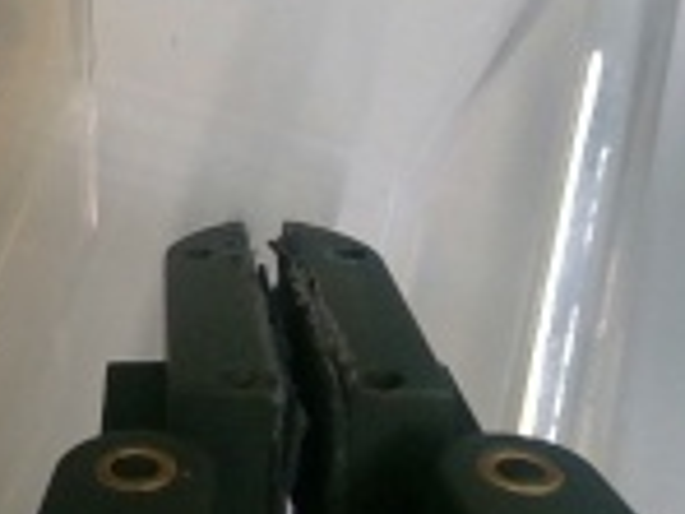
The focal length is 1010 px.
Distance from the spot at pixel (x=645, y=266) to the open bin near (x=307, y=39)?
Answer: 9.5 centimeters
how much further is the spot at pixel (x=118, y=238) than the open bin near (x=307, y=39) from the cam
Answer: It's 3.5 centimeters deeper.
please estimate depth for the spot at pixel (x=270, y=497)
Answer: The spot at pixel (x=270, y=497) sits about 8.1 centimeters away.
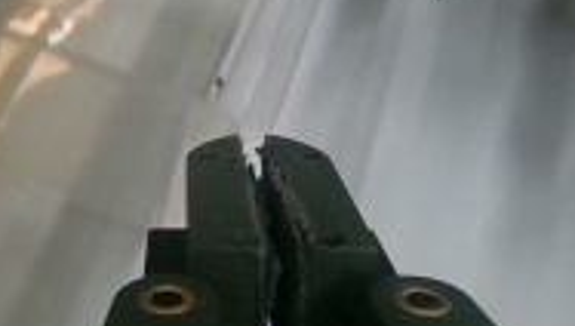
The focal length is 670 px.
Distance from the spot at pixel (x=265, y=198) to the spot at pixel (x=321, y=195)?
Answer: 1.1 centimeters
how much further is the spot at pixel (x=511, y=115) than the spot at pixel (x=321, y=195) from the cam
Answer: It's 19.3 centimeters deeper.
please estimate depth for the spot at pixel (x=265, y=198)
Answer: The spot at pixel (x=265, y=198) sits about 10.0 centimeters away.
